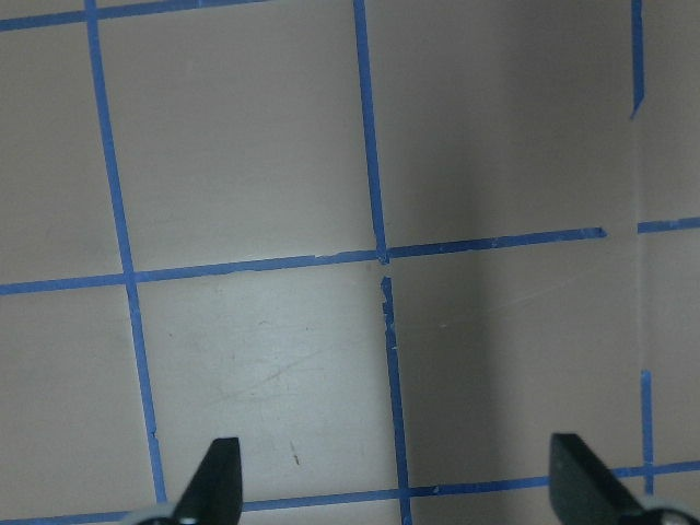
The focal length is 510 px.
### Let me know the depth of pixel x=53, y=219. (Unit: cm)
~47.2 cm

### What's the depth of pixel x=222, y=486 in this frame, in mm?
~126 mm

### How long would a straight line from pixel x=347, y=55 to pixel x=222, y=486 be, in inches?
~16.0 in

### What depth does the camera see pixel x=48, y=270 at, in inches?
~18.8 in

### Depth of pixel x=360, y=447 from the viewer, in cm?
~49.6 cm

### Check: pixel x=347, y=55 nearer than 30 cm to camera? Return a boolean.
false

